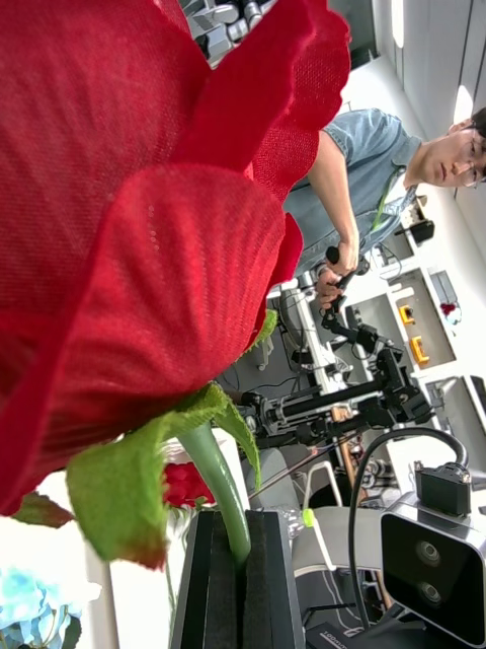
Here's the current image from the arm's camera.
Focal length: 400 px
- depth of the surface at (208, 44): 225 centimeters.
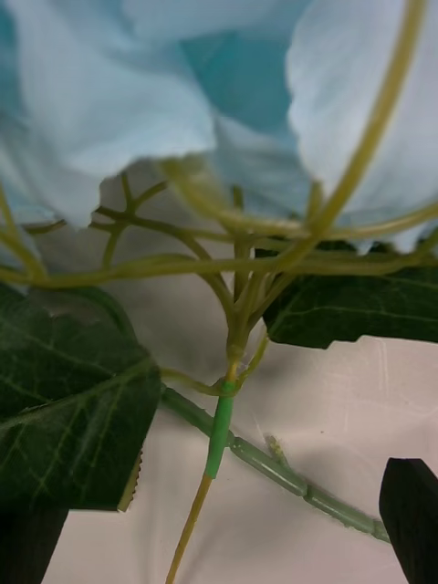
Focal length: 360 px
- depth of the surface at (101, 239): 11 centimeters.
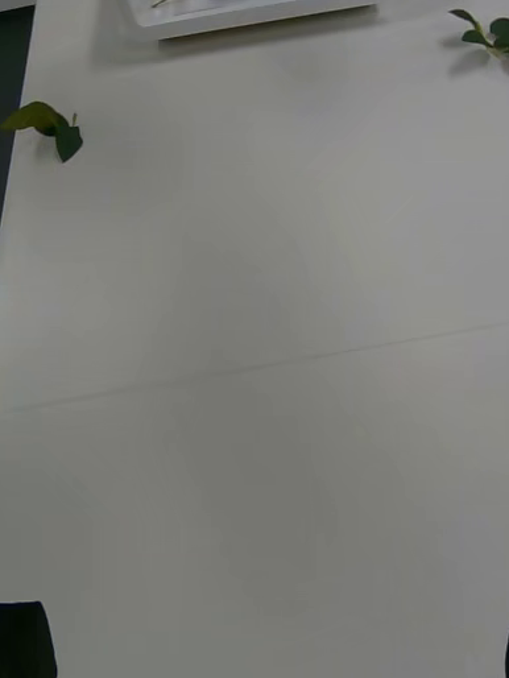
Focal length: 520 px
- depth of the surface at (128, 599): 38 centimeters.
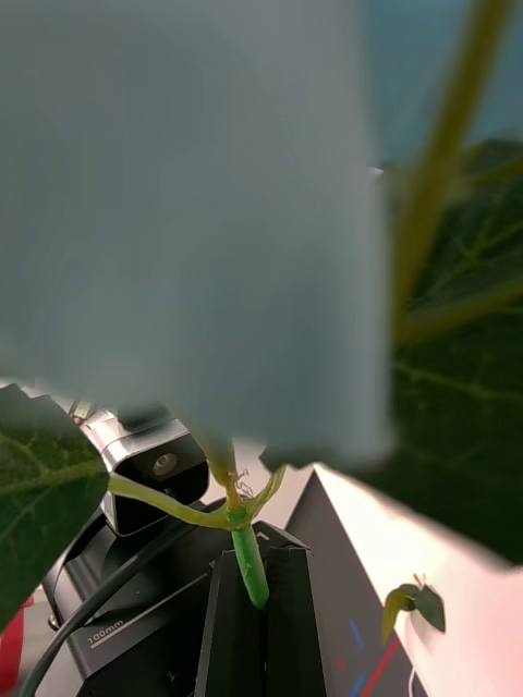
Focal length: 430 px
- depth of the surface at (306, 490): 272 centimeters.
